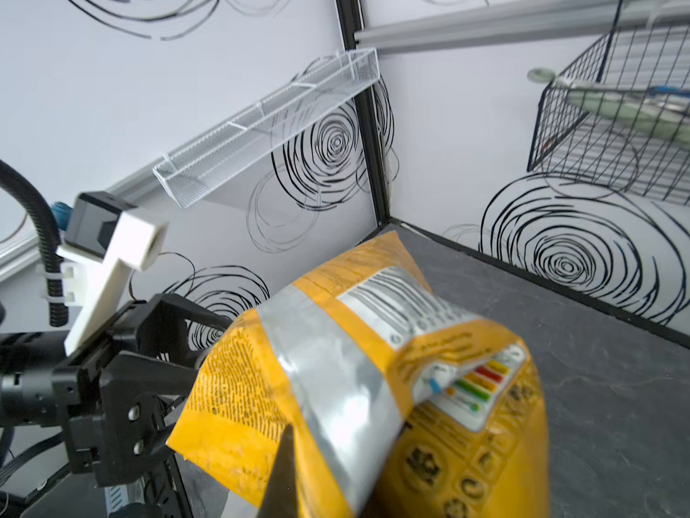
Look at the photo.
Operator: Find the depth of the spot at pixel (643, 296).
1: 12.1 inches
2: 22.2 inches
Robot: 2
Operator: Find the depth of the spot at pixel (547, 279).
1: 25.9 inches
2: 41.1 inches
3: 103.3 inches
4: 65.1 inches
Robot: 1
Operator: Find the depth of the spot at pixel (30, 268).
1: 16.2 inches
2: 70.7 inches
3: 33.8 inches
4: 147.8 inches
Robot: 1
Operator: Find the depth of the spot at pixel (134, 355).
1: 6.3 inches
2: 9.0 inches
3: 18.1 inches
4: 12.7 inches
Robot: 1
